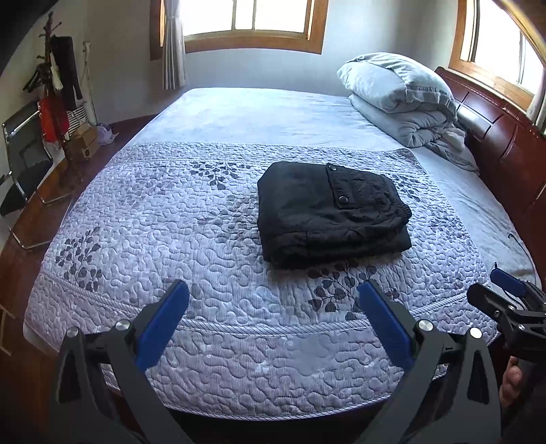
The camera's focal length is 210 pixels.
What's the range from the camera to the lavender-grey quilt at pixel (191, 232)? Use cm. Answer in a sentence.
I'd estimate 42.5cm.

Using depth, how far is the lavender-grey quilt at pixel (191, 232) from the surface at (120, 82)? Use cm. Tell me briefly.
About 231.9cm, straight-line.

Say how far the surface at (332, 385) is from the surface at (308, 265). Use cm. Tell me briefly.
approx 22.0cm

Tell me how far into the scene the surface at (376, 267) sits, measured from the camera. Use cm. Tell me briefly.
39.7cm, roughly.

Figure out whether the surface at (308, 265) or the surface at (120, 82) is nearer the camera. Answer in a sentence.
The surface at (308, 265) is closest.

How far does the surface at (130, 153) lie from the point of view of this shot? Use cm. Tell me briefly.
66.1cm or so.

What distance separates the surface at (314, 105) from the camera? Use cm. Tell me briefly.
Close to 114.1cm.

